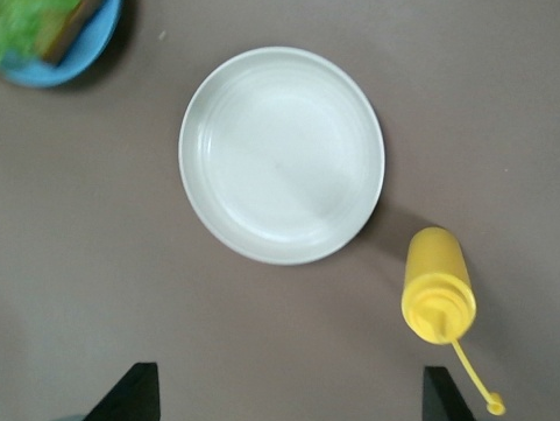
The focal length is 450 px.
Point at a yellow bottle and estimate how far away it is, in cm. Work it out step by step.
Location: (438, 280)
Edge pixels: (415, 334), (475, 318)
Apparent size = √((475 - 415)² + (334 - 318)²) = 62 px
True size ≈ 3.9 cm
Distance from the camera = focal length × true size / apparent size = 450 × 3.9 / 62 = 28.3 cm
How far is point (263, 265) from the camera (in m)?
0.468
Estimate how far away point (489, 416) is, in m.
0.448
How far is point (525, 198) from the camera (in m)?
0.397
